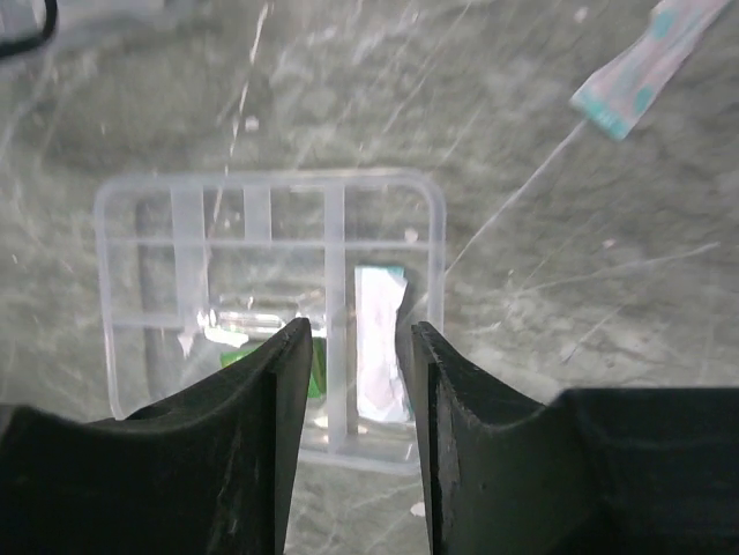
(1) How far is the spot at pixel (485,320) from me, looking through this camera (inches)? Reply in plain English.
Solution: Looking through the camera, the spot at pixel (485,320) is about 9.5 inches away.
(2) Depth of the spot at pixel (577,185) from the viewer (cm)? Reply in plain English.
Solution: The depth of the spot at pixel (577,185) is 22.0 centimeters.
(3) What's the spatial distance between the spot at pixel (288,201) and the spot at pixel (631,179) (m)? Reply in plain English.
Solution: The spot at pixel (288,201) and the spot at pixel (631,179) sit about 0.178 meters from each other.
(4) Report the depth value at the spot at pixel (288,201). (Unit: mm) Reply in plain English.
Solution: The distance between the lens and the spot at pixel (288,201) is 260 millimeters.
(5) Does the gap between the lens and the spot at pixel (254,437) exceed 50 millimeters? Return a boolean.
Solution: True
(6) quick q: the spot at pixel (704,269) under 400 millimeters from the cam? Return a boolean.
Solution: True
